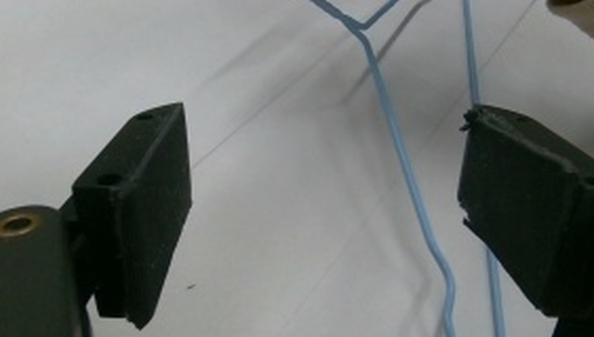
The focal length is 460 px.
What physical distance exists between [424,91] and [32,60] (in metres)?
0.253

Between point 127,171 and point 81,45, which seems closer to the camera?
point 127,171

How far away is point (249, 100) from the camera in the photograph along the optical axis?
0.288 metres

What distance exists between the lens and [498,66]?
348 mm

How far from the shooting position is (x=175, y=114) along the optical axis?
0.105 metres

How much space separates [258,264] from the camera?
0.225 m

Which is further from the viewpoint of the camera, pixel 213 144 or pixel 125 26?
pixel 125 26

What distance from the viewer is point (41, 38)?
0.944 feet

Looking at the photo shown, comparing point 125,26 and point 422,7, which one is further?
point 422,7

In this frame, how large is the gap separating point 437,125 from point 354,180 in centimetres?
7.8

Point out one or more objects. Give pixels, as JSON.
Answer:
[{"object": "blue wire", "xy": [399, 154]}]

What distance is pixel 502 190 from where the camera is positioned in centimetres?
9.7

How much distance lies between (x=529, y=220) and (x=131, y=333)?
0.562 feet

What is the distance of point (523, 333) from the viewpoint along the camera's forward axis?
0.744 feet

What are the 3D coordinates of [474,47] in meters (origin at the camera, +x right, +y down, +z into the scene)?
(0.139, -0.094, 0.357)

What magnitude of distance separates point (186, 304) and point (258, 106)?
13.0 cm

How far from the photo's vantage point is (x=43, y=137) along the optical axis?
9.71 inches

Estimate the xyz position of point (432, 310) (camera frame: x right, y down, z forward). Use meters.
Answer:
(0.068, 0.071, 0.226)
